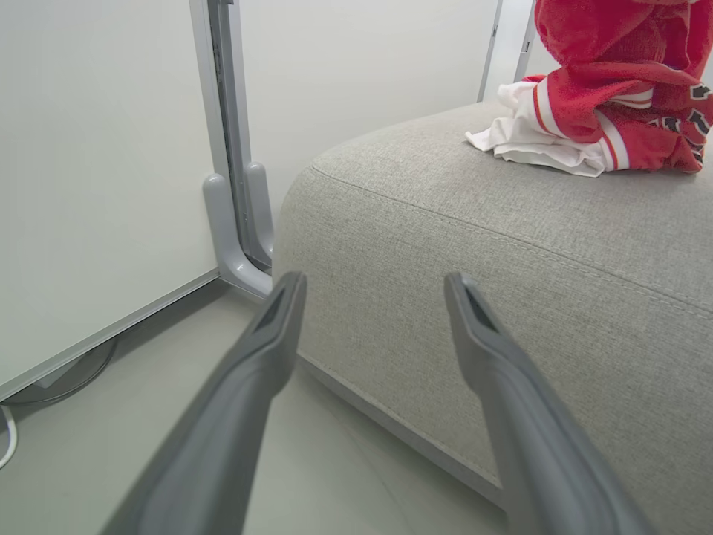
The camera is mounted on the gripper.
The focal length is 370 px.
the spot at (x=339, y=166) to the seat located at (x=543, y=260) dist (centimetres) ... 20.9
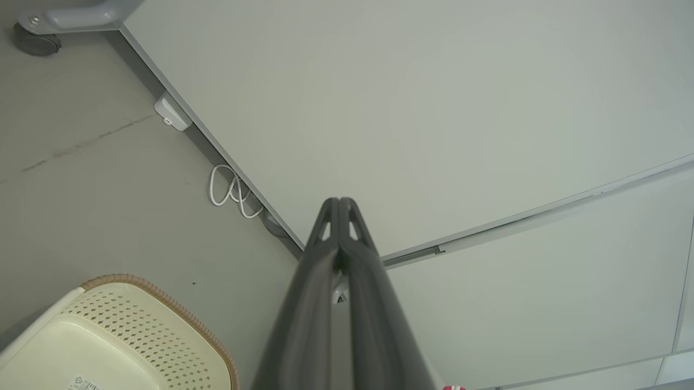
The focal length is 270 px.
the basket located at (x=141, y=336) to the spot at (x=508, y=294) dist (centimetres) ... 112.3
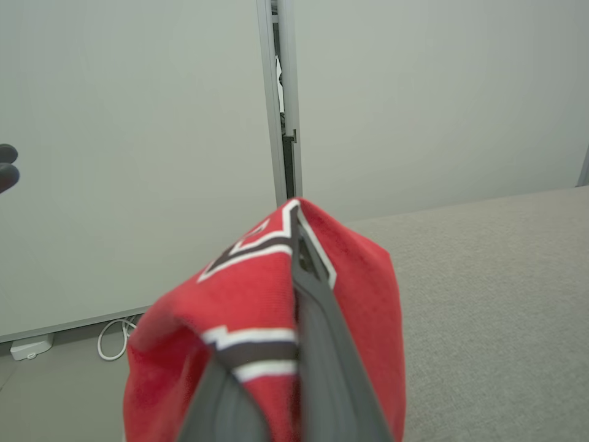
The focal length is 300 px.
the spot at (x=172, y=67) to the spot at (x=507, y=104) dist (centimetres) ... 91.0
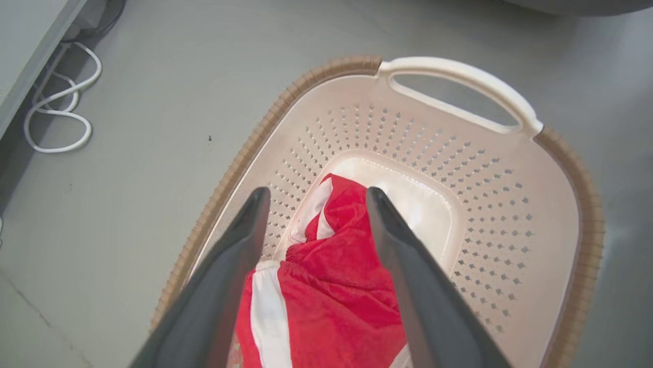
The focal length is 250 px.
the spot at (x=310, y=337) to the red garment located at (x=331, y=285) dist (centimetres) ... 4.3
